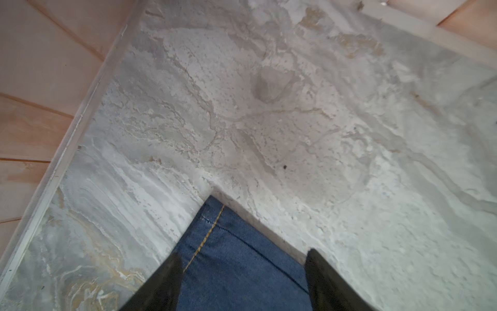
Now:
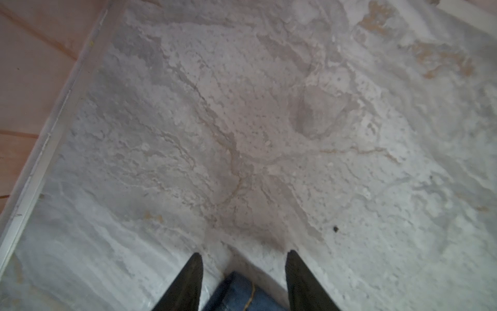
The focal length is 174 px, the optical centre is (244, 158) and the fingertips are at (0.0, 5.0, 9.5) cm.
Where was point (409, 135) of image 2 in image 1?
[337, 98]
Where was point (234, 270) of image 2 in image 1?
[211, 195]
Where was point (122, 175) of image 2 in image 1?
[134, 131]
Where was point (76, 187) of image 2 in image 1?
[103, 140]
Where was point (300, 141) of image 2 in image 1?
[259, 104]
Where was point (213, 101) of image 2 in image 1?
[198, 79]
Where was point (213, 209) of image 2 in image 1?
[197, 154]
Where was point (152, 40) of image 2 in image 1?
[157, 40]
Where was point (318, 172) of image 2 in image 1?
[271, 126]
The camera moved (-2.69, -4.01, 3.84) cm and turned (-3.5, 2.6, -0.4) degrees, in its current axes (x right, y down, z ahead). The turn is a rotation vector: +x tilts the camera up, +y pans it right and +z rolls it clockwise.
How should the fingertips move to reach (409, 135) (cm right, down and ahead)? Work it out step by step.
Same point in image 1: (337, 98)
Lens distortion: small
With the camera's turn undone = (337, 98) rotated by (3.5, -2.6, 0.4) degrees = (330, 88)
Parallax in x = 330 - 409 = -79 px
Pixels from centre = 330 - 244 = 86 px
Depth = (focal length · move right - pixels from centre · move ahead) / parallax = (174 · (-2.69) - 86 · 3.84) / (-79) = (-468.06 - 330.24) / (-79) = -798.3 / (-79) = 10.1 cm
Right of the camera = (x - centre x) · depth / focal length = (409 - 244) · 10.1 / 174 = 9.6 cm
Down from the camera = (y - centre y) · depth / focal length = (135 - 158) · 10.1 / 174 = -1.3 cm
Offset = (right, down, depth) - fingertips = (9.6, -1.3, 10.1) - (0.0, 5.0, 9.5) = (9.6, -6.3, 0.6) cm
Between the fingers? no
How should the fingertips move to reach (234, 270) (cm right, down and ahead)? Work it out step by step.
Same point in image 1: (211, 195)
Lens distortion: small
With the camera's turn undone = (211, 195) rotated by (3.5, -2.6, 0.4) degrees = (203, 184)
Parallax in y = 184 - 270 = -86 px
Pixels from centre = 184 - 158 = 26 px
Depth = (focal length · move down - pixels from centre · move ahead) / parallax = (174 · (-4.01) - 26 · 3.84) / (-86) = (-697.74 - 99.84) / (-86) = -797.58 / (-86) = 9.3 cm
Right of the camera ≈ -0.5 cm
Down from the camera ≈ 5.5 cm
Offset = (right, down, depth) - fingertips = (-0.5, 5.5, 9.3) - (0.0, 5.0, 9.5) = (-0.5, 0.5, -0.2) cm
Between the fingers? yes
